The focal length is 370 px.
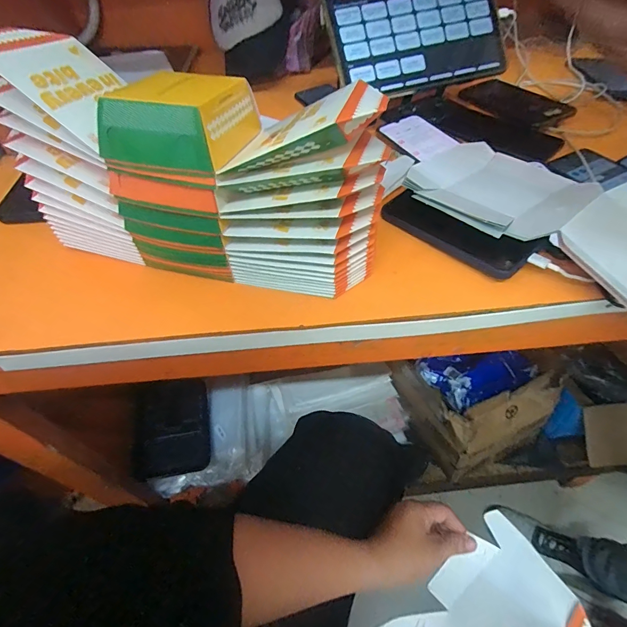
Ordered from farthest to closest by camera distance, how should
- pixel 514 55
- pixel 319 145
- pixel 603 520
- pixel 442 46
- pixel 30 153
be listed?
pixel 603 520 > pixel 514 55 > pixel 442 46 > pixel 30 153 > pixel 319 145

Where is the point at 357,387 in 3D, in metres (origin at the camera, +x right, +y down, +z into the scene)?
(0.108, 0.184, 0.933)

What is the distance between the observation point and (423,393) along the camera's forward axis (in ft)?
2.982

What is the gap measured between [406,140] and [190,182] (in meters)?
0.354

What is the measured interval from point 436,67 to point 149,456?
0.905 metres

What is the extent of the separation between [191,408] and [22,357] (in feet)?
1.898

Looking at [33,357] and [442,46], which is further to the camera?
[442,46]

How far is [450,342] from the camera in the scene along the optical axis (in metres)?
0.394

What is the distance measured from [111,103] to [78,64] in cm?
11.5

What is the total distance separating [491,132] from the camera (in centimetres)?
56.1

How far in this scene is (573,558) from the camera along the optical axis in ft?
2.703

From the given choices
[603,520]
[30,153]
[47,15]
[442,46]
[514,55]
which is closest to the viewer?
[30,153]

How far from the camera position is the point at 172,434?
0.851 m

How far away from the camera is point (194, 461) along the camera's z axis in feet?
2.856

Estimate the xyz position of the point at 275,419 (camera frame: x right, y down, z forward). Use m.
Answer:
(-0.094, 0.258, 0.912)

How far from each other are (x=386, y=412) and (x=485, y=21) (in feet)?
2.479

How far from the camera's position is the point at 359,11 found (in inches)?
19.59

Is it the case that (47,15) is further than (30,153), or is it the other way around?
(47,15)

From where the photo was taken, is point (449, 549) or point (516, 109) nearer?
point (449, 549)

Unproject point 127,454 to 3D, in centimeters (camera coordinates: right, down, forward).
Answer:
(-39.1, 29.3, 77.7)

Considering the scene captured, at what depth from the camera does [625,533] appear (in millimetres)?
913

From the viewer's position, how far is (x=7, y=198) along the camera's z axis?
18.62 inches

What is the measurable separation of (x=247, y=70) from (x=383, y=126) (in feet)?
1.040
